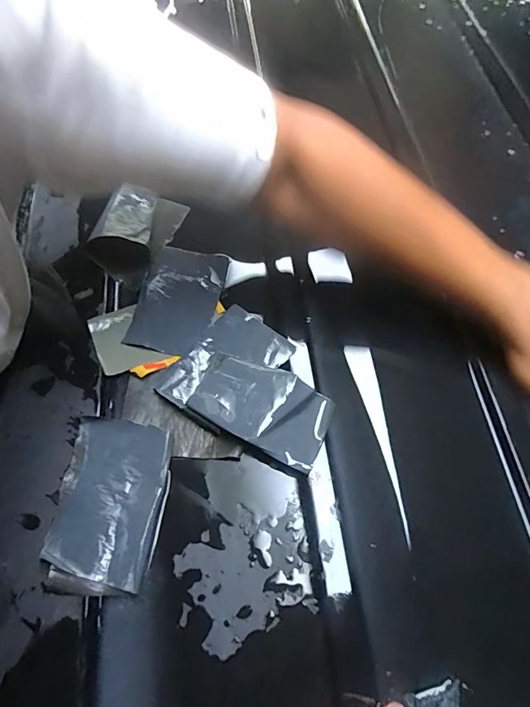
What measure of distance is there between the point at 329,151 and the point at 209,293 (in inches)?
6.79

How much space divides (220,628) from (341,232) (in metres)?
0.308

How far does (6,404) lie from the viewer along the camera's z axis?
373mm

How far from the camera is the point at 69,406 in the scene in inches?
14.04

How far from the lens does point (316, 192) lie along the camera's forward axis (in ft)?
1.045

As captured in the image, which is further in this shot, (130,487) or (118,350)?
(118,350)

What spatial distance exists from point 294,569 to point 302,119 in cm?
33.2

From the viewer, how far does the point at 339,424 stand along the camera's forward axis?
1.187ft

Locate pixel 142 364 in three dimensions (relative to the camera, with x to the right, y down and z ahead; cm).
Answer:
(-11.0, 0.9, 37.7)

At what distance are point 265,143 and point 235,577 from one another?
11.98 inches

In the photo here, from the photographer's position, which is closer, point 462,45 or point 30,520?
point 30,520

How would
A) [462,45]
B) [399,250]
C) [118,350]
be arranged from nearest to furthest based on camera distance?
1. [399,250]
2. [118,350]
3. [462,45]

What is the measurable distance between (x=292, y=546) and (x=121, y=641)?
0.434ft

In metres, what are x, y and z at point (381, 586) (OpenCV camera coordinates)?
(0.086, 0.172, 0.311)

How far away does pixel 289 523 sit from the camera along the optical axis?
325 mm

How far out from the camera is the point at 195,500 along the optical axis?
13.03 inches

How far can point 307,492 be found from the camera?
1.092 feet

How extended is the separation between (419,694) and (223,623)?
5.24 inches

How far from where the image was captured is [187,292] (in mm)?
416

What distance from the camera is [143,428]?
0.345 meters

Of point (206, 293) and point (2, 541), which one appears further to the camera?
point (206, 293)

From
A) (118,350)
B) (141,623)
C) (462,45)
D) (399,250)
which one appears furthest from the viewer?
(462,45)

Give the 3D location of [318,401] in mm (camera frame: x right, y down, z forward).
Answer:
(45, 41, 355)
